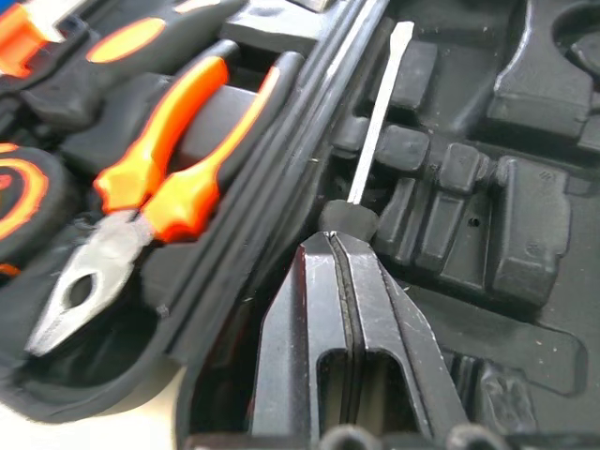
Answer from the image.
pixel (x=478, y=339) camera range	4.8 inches.
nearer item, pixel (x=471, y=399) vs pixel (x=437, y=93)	Pixel (x=471, y=399).
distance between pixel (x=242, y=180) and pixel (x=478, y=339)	3.8 inches.
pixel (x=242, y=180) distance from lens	5.1 inches.
